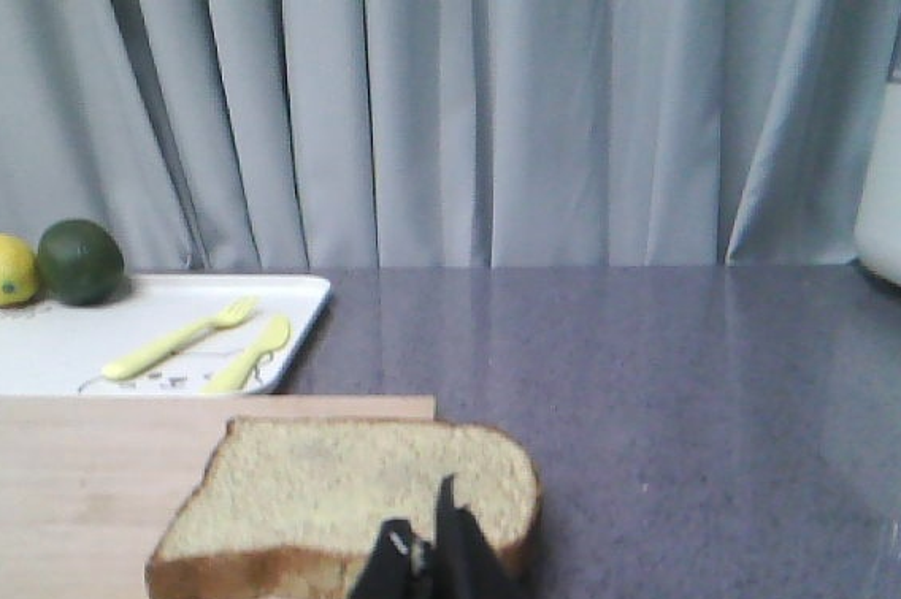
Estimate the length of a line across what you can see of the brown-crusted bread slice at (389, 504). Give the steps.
True size ≈ 14.0 cm
Edge pixels: (179, 512), (538, 499)
Apparent size = sqrt((538 - 179)^2 + (512 - 499)^2) = 359 px
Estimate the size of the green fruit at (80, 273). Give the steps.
True size ≈ 7.2 cm
Edge pixels: (80, 219), (80, 305)
Apparent size = 305 - 219 = 86 px
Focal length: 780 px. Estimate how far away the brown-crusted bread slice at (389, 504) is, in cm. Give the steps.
Distance from the camera = focal length * true size / apparent size = 780 * 14.0 / 359 = 30.4 cm
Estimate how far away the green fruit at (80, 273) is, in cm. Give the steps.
Distance from the camera = focal length * true size / apparent size = 780 * 7.2 / 86 = 65.3 cm
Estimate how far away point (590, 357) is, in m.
0.544
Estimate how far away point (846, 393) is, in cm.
47.5
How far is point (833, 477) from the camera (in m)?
0.381
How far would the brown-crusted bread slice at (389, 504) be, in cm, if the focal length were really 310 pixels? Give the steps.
Distance from the camera = focal length * true size / apparent size = 310 * 14.0 / 359 = 12.1 cm
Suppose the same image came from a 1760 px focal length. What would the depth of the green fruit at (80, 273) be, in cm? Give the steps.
Distance from the camera = focal length * true size / apparent size = 1760 * 7.2 / 86 = 147.3 cm
